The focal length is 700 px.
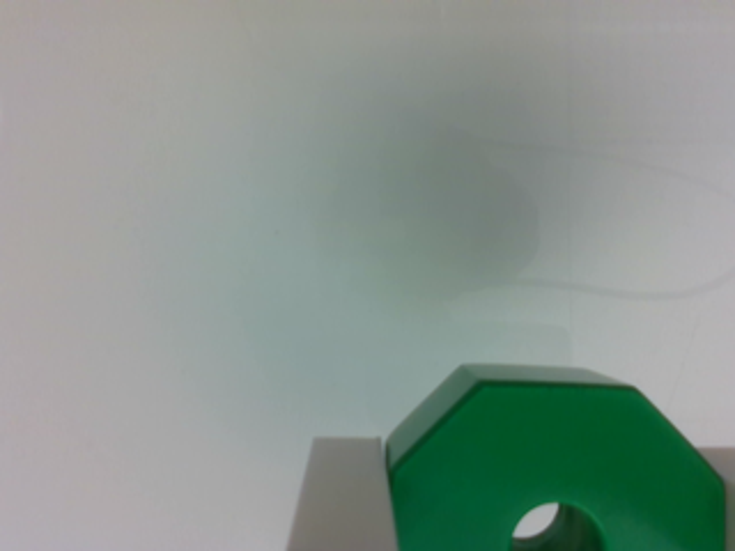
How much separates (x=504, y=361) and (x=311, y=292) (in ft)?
0.22

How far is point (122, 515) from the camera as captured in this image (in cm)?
23.3

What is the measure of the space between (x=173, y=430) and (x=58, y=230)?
0.07 metres

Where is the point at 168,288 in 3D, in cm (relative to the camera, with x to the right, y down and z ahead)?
(-6.6, 0.4, 23.2)

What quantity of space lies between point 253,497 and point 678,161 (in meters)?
0.18

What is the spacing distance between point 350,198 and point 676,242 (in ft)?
0.36

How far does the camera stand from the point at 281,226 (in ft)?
0.76

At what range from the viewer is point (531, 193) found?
234 mm

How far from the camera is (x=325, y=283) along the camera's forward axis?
0.765ft

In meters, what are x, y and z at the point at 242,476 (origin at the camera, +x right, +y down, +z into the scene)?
(-0.042, 0.067, 0.233)

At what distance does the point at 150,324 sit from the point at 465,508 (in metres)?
0.15

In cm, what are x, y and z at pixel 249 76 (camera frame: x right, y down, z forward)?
(-3.9, -6.5, 23.1)

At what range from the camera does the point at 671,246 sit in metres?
0.23

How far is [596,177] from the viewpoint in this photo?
9.22 inches

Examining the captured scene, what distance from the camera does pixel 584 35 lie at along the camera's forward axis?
233 mm

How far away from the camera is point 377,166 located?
23.3cm

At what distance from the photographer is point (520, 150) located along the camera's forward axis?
0.766 feet

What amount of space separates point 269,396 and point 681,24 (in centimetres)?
18.3
